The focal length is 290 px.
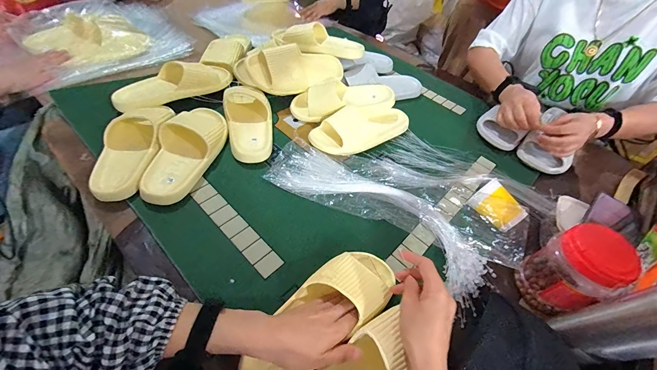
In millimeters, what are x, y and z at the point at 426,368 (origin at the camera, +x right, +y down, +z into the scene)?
(101, 189, 299)

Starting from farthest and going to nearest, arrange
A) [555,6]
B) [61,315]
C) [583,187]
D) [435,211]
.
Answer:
[555,6], [583,187], [435,211], [61,315]

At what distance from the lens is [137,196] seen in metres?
0.50

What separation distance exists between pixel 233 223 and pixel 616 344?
0.54 metres

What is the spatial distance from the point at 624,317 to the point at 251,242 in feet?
1.61

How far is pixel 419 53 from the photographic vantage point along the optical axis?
2457 mm

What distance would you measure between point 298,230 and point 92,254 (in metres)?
0.46

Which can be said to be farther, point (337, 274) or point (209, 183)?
point (209, 183)

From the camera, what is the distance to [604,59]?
707mm

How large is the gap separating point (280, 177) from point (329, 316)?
0.911 ft

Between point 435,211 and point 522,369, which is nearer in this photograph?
point 522,369

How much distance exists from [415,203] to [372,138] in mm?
204

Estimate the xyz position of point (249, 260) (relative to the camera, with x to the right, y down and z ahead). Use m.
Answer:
(-0.125, 0.120, 0.458)

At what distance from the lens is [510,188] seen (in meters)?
0.61

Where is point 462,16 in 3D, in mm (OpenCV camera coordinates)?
(525, -661, 1139)

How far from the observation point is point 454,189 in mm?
534

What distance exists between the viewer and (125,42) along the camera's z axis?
0.73 m

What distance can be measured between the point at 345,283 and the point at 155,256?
11.70 inches

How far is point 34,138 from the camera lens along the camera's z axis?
618 millimetres

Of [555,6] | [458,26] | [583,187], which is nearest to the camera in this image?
[583,187]

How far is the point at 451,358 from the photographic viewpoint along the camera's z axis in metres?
0.41

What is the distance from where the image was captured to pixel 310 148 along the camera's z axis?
615 millimetres

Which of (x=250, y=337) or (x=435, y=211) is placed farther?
(x=435, y=211)
